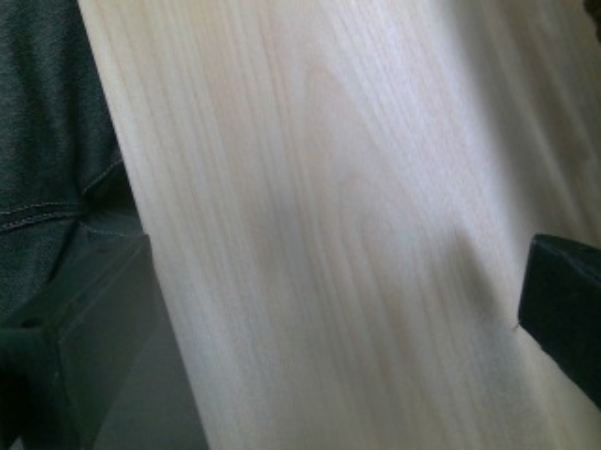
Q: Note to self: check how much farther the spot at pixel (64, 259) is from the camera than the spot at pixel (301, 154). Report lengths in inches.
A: ~4.6 in
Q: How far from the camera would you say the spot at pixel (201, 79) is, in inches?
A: ~5.4 in
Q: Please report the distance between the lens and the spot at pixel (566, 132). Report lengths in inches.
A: ~4.7 in
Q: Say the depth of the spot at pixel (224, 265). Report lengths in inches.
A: ~5.3 in
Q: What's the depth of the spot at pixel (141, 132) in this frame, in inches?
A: ~5.5 in
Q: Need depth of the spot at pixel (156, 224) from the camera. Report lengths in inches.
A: ~5.4 in
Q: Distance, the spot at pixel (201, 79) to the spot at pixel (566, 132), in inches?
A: ~4.5 in
